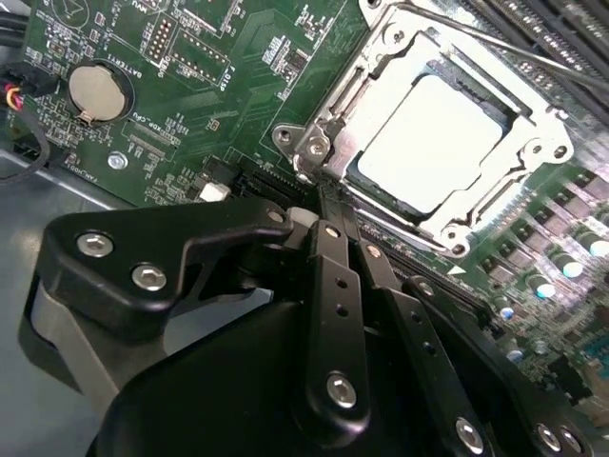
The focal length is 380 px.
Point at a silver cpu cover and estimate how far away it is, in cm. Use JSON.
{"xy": [417, 138], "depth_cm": 13.9}
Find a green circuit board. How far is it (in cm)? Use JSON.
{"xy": [219, 71], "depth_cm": 13.7}
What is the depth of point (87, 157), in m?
0.154
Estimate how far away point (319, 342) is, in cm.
7.0
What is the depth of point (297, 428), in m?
0.061
